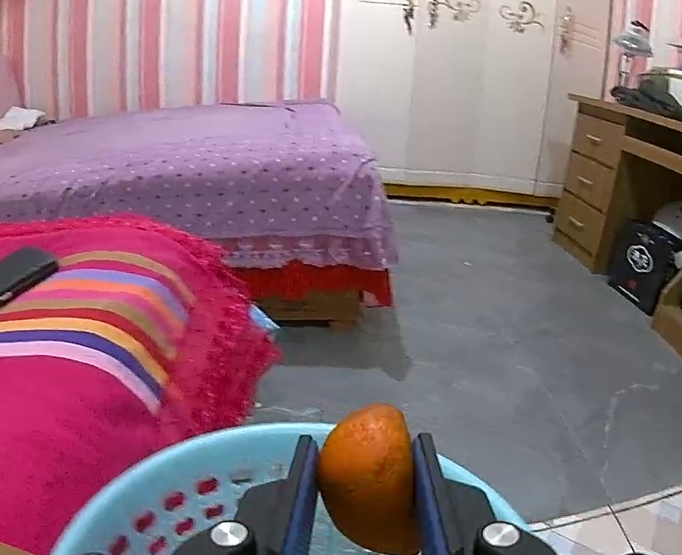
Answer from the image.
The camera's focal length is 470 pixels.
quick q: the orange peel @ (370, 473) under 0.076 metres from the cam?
no
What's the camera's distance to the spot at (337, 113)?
1.930 metres
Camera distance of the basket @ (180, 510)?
0.241 metres
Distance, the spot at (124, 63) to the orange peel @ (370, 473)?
3.218 metres
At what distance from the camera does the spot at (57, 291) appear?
0.387 metres
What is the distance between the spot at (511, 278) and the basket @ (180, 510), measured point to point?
1.641 metres
